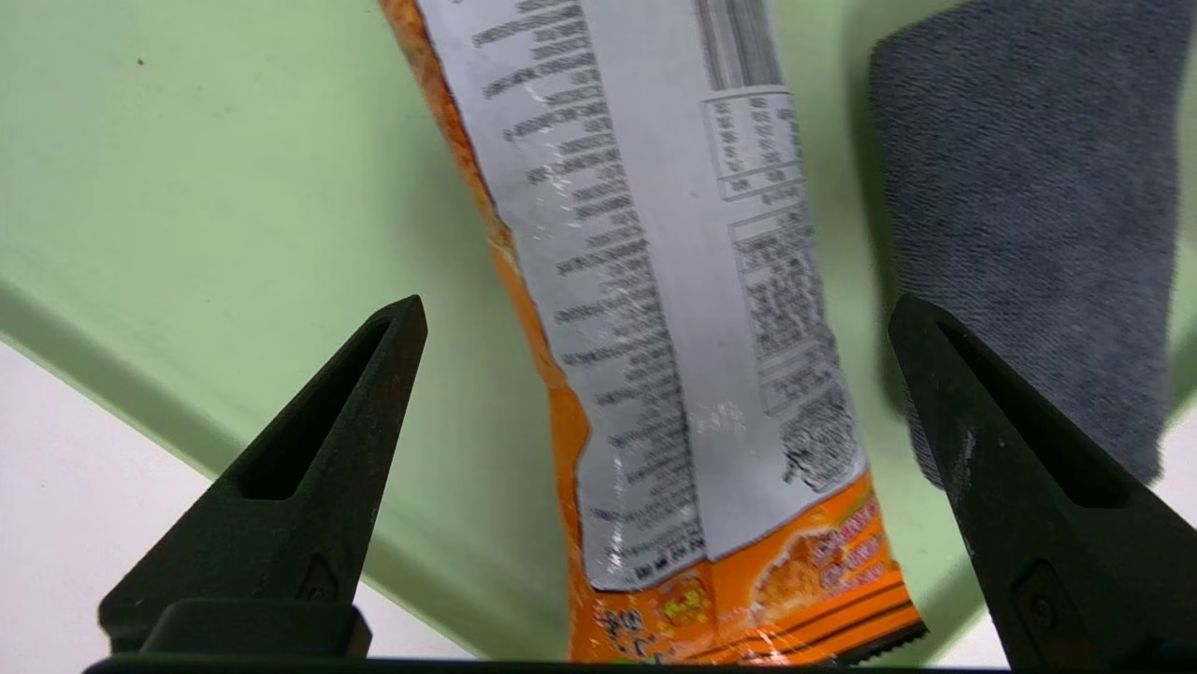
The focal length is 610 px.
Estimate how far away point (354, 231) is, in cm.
17.7
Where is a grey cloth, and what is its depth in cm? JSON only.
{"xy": [1024, 87], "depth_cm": 12.4}
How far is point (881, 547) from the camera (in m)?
0.159
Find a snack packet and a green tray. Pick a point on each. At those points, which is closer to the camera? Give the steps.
Snack packet: at (612, 104), depth ≈ 11.5 cm
Green tray: at (235, 199), depth ≈ 17.6 cm
Compare the depths: 11.5 < 17.6
Closer: snack packet
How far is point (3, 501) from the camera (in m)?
0.197
